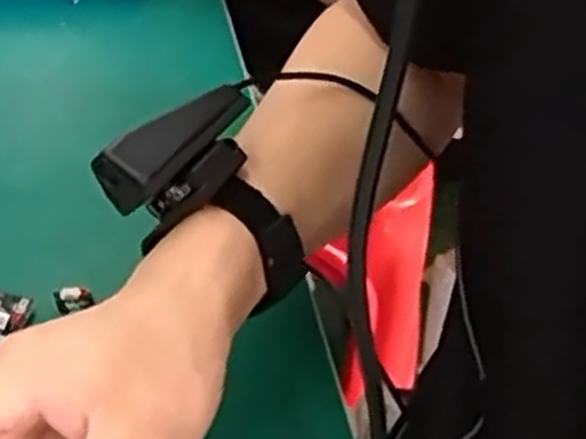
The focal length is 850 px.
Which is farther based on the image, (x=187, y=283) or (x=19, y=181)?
(x=19, y=181)

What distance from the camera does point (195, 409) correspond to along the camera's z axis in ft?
0.955

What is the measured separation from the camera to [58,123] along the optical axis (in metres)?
0.578

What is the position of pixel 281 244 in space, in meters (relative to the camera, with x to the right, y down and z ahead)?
(-0.006, 0.010, 0.362)

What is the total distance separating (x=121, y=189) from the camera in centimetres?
34.4

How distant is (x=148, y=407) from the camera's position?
281mm

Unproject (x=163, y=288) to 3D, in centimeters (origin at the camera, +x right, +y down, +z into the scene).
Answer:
(-4.9, 2.6, 31.7)

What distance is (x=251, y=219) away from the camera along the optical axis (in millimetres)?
356

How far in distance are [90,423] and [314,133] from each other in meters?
0.190

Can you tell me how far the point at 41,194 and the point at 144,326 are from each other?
274 millimetres

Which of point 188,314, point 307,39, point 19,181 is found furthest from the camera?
point 19,181

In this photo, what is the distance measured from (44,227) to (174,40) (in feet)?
0.662

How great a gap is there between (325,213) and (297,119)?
0.047m

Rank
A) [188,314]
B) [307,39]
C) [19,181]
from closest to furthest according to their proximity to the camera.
[188,314]
[307,39]
[19,181]

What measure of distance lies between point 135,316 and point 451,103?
0.225 meters

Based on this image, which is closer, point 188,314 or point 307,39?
point 188,314

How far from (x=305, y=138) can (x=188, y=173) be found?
81 mm

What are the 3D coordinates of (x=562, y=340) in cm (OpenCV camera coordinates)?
(8.6, 4.0, 31.0)

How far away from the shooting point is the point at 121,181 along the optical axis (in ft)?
1.117

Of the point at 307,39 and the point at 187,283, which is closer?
the point at 187,283

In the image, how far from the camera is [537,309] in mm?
324

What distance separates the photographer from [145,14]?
669 millimetres

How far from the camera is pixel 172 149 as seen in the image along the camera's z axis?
0.344 metres
